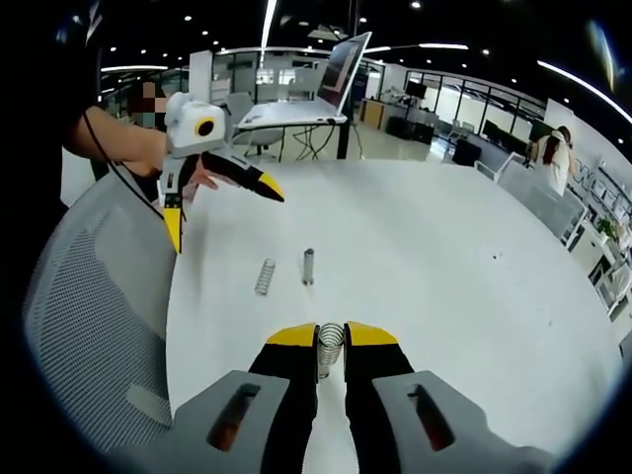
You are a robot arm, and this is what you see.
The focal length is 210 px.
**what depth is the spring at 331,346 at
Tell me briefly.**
Looks like 0.11 meters.

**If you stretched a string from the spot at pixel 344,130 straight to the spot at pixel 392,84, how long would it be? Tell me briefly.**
roughly 5.88 meters

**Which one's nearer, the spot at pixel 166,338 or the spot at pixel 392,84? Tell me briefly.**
Should be the spot at pixel 166,338.

